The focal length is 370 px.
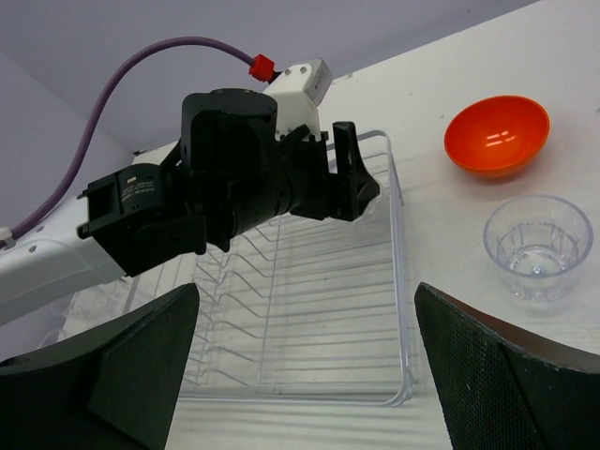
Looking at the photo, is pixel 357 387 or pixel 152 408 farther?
pixel 357 387

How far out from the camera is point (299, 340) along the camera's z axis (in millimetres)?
489

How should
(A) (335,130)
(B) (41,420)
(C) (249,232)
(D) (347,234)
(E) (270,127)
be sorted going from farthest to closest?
1. (C) (249,232)
2. (D) (347,234)
3. (A) (335,130)
4. (E) (270,127)
5. (B) (41,420)

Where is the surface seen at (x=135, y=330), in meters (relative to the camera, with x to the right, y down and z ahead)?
(-0.043, 0.025, 0.092)

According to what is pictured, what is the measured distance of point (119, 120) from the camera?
95.7 cm

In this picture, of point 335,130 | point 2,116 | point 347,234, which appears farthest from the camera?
point 2,116

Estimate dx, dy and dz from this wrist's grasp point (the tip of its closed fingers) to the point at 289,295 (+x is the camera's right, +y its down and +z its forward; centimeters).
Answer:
(-2.5, 7.5, 38.2)

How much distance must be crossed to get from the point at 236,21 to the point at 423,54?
1.147 ft

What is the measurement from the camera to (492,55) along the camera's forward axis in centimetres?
55.9

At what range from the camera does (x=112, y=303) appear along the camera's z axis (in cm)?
73.5

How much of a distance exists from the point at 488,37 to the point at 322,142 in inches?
16.63

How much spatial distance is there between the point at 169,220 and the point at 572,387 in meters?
0.25

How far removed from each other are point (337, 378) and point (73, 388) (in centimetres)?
40.6

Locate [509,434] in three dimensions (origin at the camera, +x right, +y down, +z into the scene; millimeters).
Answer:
(44, 44, 79)

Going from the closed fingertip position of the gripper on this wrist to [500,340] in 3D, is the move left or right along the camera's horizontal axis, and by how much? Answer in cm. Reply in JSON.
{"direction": "right", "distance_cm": 4.6}

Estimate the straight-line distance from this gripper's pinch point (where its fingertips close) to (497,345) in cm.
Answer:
8.0

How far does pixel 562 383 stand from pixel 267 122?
240 millimetres

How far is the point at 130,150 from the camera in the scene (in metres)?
1.06

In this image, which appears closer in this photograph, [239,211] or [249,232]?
[239,211]

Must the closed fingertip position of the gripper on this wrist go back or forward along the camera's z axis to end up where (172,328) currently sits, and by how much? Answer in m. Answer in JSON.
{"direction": "back", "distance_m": 0.032}

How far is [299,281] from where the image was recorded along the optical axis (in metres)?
0.54

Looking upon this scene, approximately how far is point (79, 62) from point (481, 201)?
869 mm

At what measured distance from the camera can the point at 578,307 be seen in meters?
0.35

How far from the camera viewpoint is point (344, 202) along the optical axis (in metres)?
0.37

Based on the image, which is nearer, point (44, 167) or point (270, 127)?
point (270, 127)

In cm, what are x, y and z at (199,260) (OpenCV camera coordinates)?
(-19.6, 5.3, 66.8)

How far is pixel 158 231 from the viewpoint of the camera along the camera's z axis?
0.27 m
